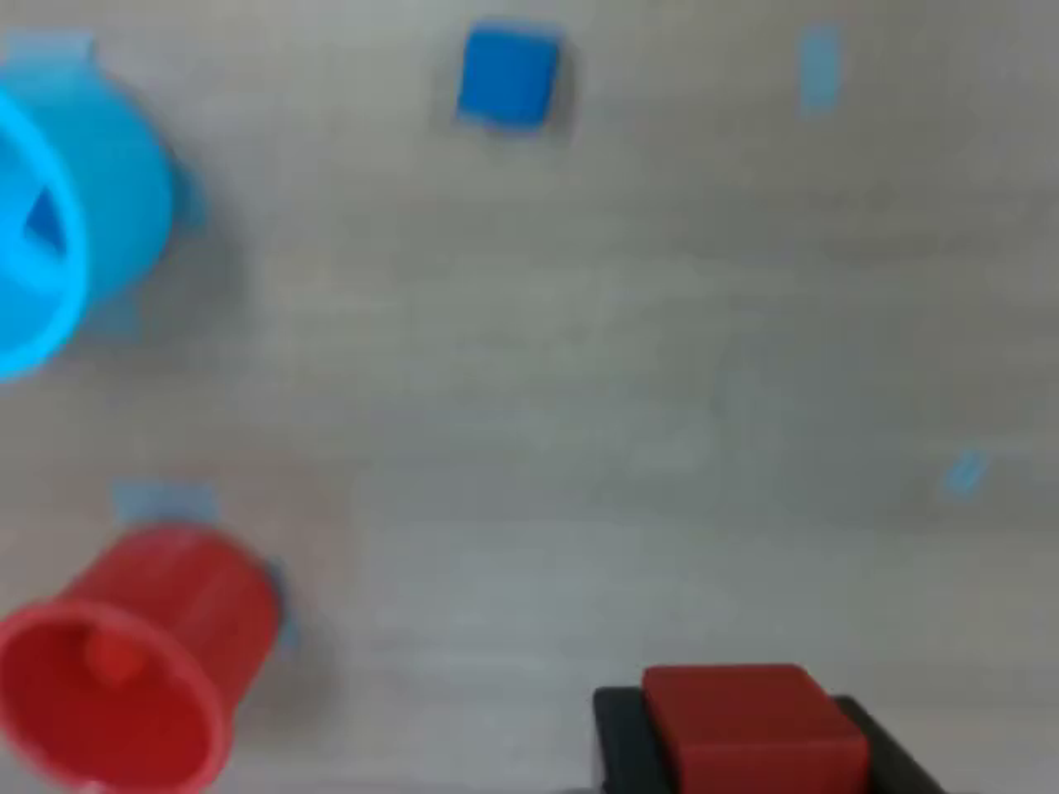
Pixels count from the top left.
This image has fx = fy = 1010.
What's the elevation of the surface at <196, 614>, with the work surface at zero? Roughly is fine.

Its height is 2 inches.

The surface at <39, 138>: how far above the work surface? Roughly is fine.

It's 3 inches up.

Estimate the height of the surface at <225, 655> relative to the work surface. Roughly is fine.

It's 2 inches up.

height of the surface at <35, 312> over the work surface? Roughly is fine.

Its height is 1 inch.

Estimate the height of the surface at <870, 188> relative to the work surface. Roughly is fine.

It's 0 inches up.

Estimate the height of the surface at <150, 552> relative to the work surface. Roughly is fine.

It's 1 inch up.

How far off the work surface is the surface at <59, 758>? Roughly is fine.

It's 3 inches up.

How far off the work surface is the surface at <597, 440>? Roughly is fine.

It's 0 inches up.

